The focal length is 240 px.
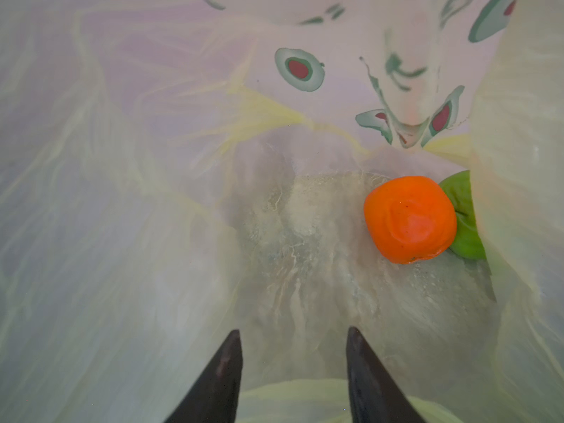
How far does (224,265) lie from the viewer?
0.24m

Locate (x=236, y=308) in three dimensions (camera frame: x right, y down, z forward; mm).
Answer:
(-41, 83, 222)

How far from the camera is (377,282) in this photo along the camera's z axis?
226mm

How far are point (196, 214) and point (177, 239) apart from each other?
0.03 m

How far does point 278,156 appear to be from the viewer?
31.7cm

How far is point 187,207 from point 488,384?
31.7cm

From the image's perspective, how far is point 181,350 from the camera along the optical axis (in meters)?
0.21

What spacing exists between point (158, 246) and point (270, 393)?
0.17m

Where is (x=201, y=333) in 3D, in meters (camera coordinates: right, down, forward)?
(-0.070, 0.100, 0.213)

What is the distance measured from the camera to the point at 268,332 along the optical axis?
21.0 cm

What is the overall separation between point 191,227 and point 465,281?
28.2 cm

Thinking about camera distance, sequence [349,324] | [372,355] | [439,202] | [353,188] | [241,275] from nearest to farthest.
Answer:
[372,355], [439,202], [349,324], [241,275], [353,188]

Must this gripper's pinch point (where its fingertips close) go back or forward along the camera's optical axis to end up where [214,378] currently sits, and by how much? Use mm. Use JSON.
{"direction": "back", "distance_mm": 25}

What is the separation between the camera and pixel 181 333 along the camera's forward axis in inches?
8.43

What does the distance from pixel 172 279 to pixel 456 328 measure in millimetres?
263

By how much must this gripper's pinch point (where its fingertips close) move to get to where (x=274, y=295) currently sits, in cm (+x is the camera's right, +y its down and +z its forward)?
(-1.0, 2.6, 13.0)

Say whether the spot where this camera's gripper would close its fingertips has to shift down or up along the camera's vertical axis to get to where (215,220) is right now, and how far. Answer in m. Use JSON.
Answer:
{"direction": "up", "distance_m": 0.039}

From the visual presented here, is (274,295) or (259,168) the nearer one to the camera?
(274,295)

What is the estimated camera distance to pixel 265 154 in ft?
1.05

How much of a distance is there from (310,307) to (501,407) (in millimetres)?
154

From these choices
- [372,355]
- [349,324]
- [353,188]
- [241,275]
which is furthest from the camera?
[353,188]

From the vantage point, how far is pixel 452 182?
219 millimetres

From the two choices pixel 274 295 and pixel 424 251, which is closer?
pixel 424 251

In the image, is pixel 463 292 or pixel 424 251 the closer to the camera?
pixel 424 251

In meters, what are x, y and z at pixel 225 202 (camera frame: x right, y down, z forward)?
(-0.066, -0.010, 0.283)

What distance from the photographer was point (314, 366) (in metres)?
0.19

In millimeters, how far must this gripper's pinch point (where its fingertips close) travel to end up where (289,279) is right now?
138
